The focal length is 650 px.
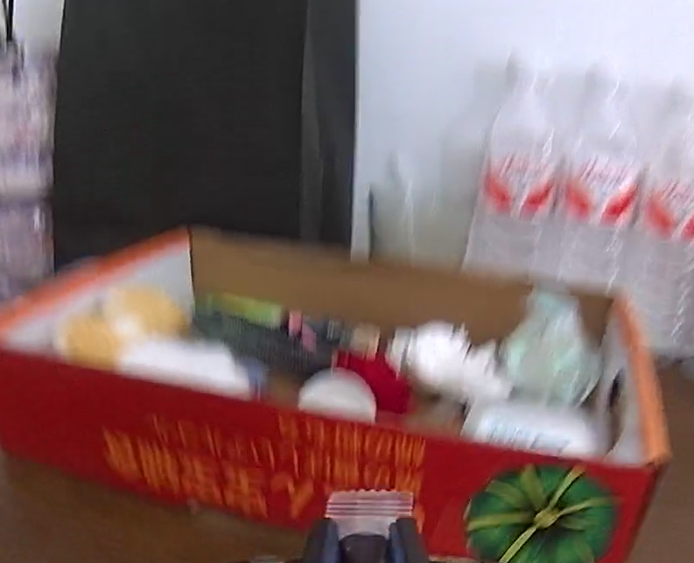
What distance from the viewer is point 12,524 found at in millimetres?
266

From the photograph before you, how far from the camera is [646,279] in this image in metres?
0.468

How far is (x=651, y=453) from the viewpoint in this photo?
0.715 feet

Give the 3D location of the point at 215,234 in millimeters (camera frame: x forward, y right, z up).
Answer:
(506, -103, 38)

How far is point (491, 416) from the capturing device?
0.295 meters

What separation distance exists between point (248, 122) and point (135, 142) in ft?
0.361

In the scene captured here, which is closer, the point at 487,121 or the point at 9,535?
the point at 9,535

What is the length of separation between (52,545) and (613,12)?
532 mm

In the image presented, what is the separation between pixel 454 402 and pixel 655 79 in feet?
1.036

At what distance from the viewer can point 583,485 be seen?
0.714ft

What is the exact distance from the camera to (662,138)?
456 mm

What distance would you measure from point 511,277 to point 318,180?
0.167 m

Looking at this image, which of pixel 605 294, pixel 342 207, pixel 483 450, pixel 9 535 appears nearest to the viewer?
pixel 483 450

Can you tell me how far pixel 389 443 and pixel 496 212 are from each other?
29.8cm

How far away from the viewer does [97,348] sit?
0.333 m

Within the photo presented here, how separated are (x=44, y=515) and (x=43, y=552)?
29 mm

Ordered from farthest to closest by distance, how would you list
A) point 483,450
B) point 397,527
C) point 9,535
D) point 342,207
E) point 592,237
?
point 342,207, point 592,237, point 9,535, point 483,450, point 397,527

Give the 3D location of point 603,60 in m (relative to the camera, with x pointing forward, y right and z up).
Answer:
(0.483, 0.206, 0.187)

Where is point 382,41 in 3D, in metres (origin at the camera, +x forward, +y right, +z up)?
(0.541, 0.030, 0.211)

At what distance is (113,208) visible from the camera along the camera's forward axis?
1.779ft

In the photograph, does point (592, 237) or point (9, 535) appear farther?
point (592, 237)

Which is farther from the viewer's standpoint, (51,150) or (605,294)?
(51,150)

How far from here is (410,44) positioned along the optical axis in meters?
0.534
